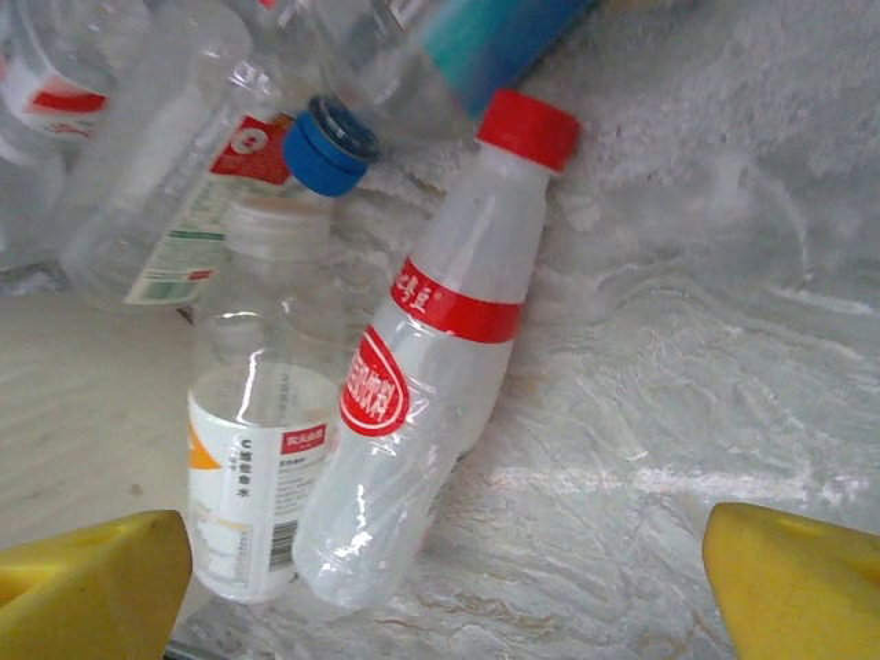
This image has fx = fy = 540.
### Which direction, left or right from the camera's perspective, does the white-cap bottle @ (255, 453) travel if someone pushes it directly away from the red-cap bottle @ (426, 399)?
left

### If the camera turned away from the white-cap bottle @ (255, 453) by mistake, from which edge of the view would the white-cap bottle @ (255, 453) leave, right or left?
left

